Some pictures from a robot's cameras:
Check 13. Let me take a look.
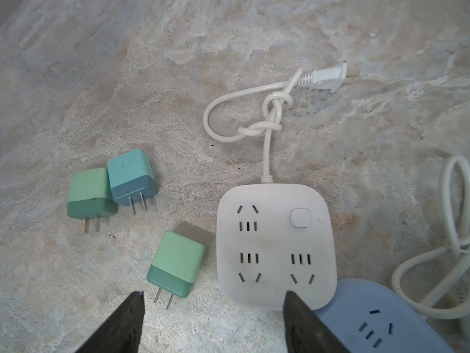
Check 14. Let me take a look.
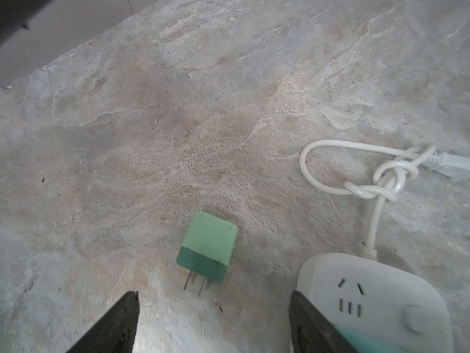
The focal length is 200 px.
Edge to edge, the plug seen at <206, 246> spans 4.0 cm.
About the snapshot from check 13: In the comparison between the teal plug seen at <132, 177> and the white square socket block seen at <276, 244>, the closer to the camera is the white square socket block.
